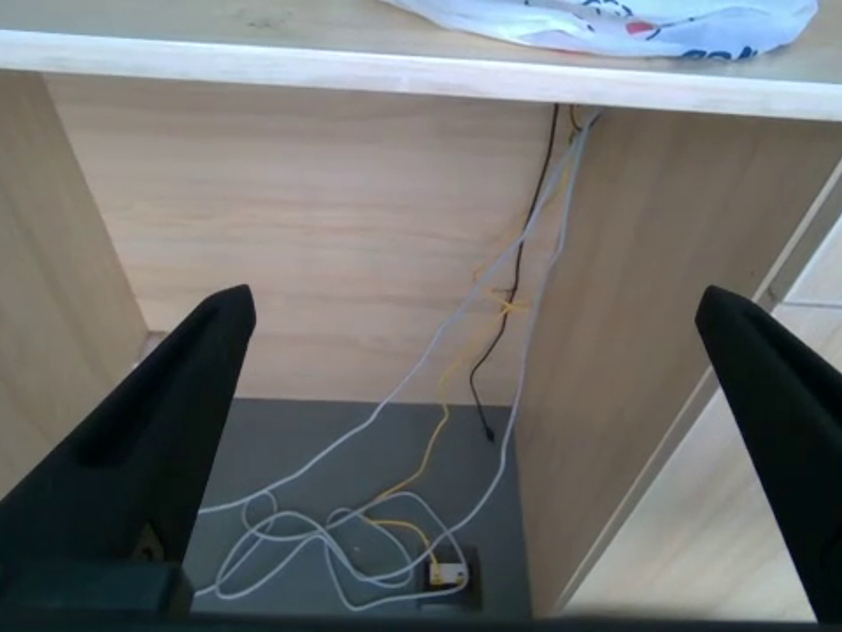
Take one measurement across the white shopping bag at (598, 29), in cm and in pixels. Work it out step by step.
Physical size ≈ 17.1 cm
Opposite edges: (453, 29), (802, 29)
Size in the image = 802 - 453 = 349 px
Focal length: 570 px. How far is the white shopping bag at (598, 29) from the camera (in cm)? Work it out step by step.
Distance from the camera = focal length * physical size / size in the image = 570 * 17.1 / 349 = 27.9 cm
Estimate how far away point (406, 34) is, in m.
0.277
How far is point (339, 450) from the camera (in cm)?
108.7
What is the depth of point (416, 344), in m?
1.025
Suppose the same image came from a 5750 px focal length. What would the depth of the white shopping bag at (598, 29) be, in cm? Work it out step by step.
Distance from the camera = focal length * physical size / size in the image = 5750 * 17.1 / 349 = 281.7 cm
